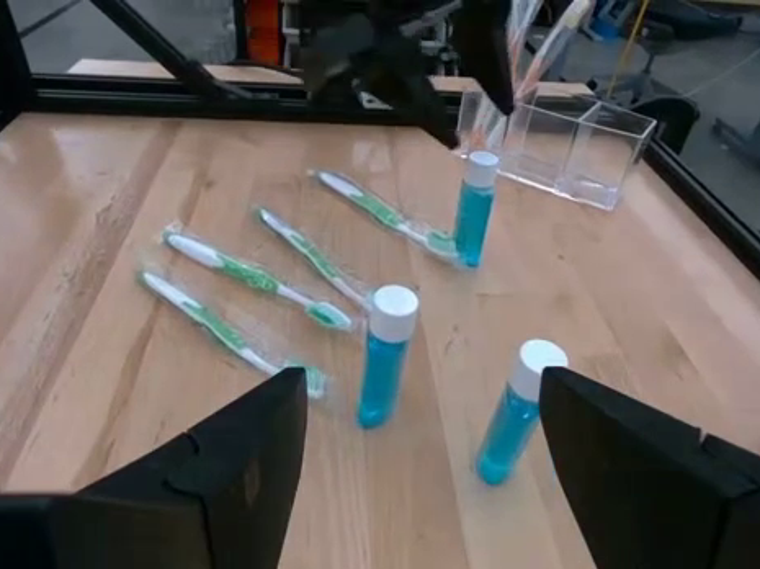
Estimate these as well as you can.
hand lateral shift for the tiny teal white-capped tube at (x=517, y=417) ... 6 centimeters to the right
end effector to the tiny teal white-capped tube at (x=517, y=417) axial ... 12 centimeters
